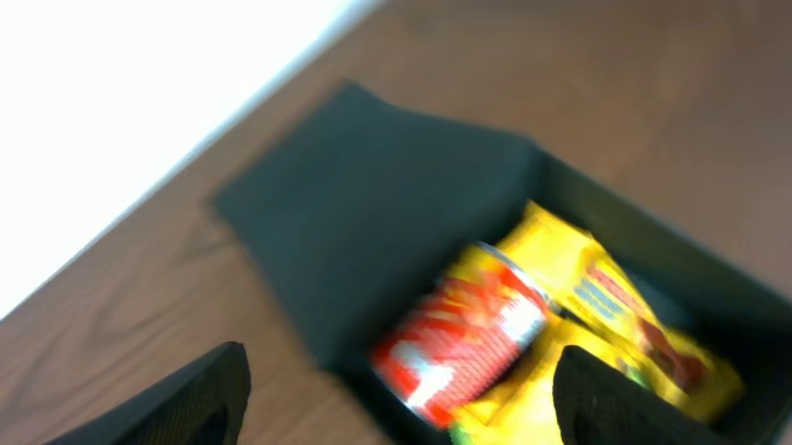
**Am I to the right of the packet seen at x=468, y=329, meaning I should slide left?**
No

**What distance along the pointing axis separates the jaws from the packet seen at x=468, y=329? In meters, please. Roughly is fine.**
It's 0.11 m.

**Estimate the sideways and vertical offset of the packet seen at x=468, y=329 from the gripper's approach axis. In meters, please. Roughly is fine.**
It's 0.04 m right and 0.08 m down in the gripper's frame.

